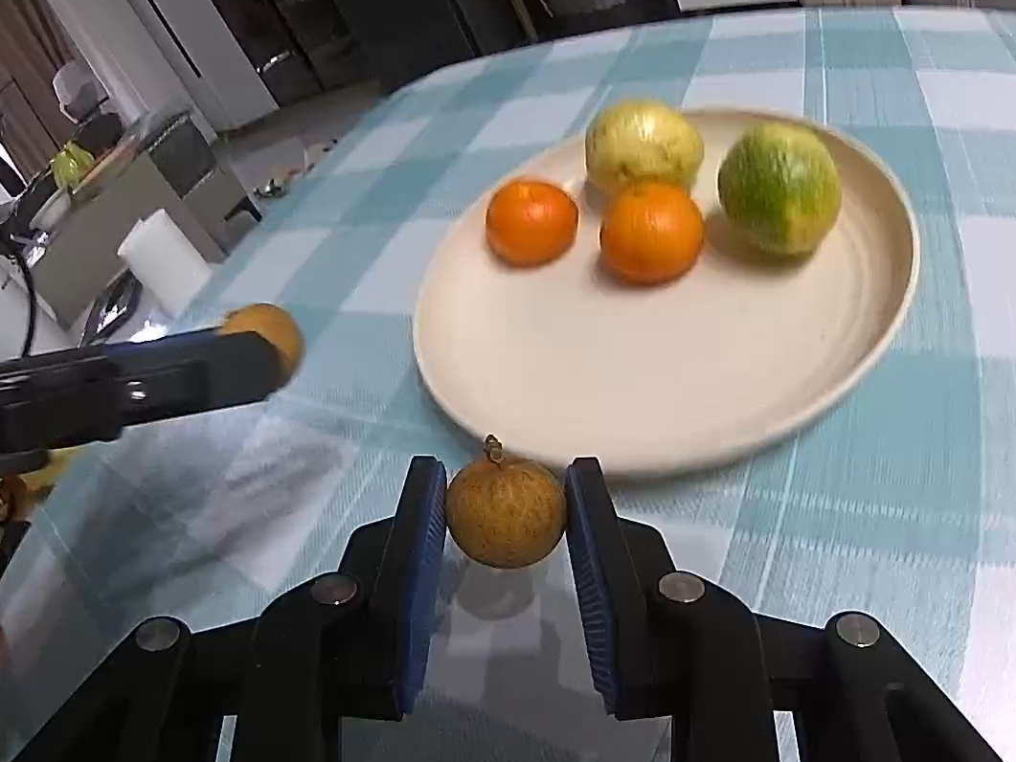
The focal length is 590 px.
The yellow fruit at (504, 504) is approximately 2.5 centimetres in width.
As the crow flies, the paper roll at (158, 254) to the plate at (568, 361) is 52.4 centimetres.
